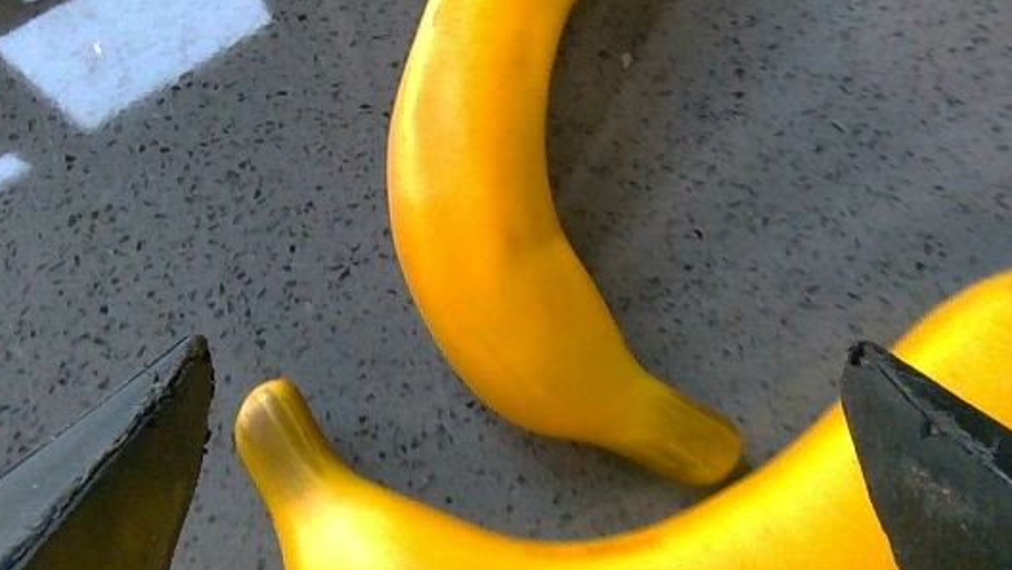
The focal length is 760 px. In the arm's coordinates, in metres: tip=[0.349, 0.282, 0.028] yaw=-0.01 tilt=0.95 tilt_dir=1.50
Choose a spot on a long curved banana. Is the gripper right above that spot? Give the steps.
Long curved banana: pixel (781, 559)
Going straight down, the gripper lands at: (470, 431)
Error right in the picture ≈ 0.053 m
Error up in the picture ≈ -0.024 m
Picture right, in the arm's axes = (cos(yaw), sin(yaw)) = (cos(-0.01), sin(-0.01)) = (1.000, -0.010)
Picture up, in the arm's axes = (-sin(yaw), cos(yaw)) = (0.010, 1.000)
Move = error right * picture right + error up * picture up = 0.053 * (1.000, -0.010) + (-0.024) * (0.010, 1.000) = (0.053, -0.025) m
Goal = tip + move = (0.349, 0.282) + (0.053, -0.025) = (0.402, 0.257) m
Distance to move = sqrt(0.053^2 + (-0.025)^2) = 0.059 m
Lined up (within 0.02 m)? 0.059 >= 0.02, so no
